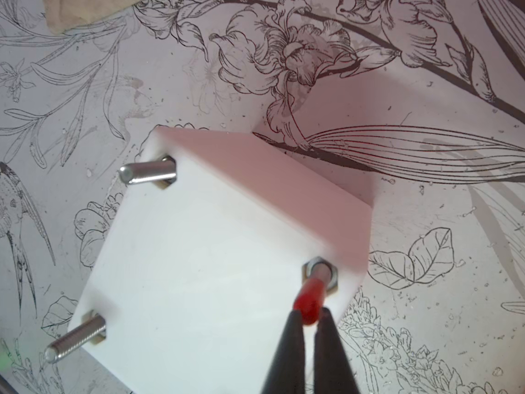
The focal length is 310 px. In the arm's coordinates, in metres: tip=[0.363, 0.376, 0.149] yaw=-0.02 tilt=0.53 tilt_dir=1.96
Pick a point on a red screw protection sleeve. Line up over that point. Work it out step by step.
Red screw protection sleeve: pixel (310, 301)
Where the gripper would land: (323, 295)
Error right in the picture: about 0.000 m
Error up in the picture: about 0.007 m
Picture right, in the arm's axes = (cos(yaw), sin(yaw)) = (cos(-0.02), sin(-0.02)) = (1.000, -0.020)
Picture up, in the arm's axes = (-sin(yaw), cos(yaw)) = (0.020, 1.000)
Move = error right * picture right + error up * picture up = 0.000 * (1.000, -0.020) + 0.007 * (0.020, 1.000) = (0.000, 0.007) m
New position = tip + move = (0.363, 0.376) + (0.000, 0.007) = (0.363, 0.383) m
Distance to move = sqrt(0.000^2 + 0.007^2) = 0.007 m
Already lined up (within 0.02 m)? 0.007 < 0.02, so yes
